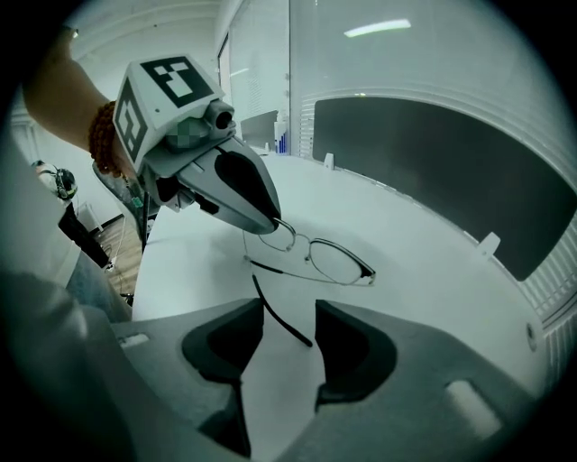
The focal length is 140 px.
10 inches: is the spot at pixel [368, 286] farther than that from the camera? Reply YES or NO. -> NO
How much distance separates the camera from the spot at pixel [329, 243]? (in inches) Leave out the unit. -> 7.7
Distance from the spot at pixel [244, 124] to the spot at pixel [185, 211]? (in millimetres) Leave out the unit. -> 1191
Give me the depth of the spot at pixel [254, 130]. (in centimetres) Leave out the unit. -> 90.1
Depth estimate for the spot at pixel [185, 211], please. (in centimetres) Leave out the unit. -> 27.9
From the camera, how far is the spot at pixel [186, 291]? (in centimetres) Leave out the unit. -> 13.6
